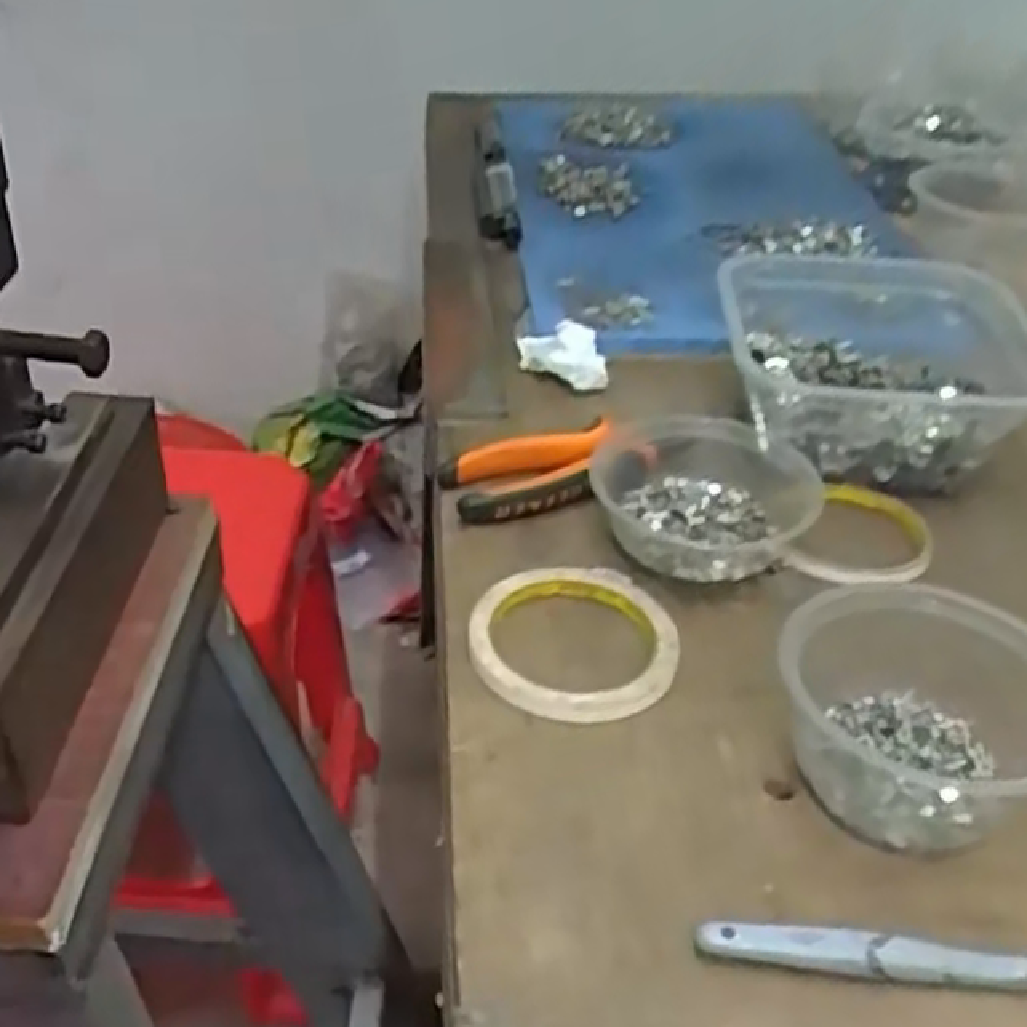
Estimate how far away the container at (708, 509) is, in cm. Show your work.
Endpoints: (593, 492), (824, 492)
Real size ≈ 12.2 cm
Size in the image = 824 - 593 = 231 px
Focal length ≈ 1170 px
Distance from the camera = focal length * real size / size in the image = 1170 * 12.2 / 231 = 61.8 cm
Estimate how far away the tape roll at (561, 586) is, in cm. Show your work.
Endpoints: (467, 642), (680, 642)
Real size ≈ 10.2 cm
Size in the image = 680 - 467 = 213 px
Distance from the camera = focal length * real size / size in the image = 1170 * 10.2 / 213 = 56.0 cm
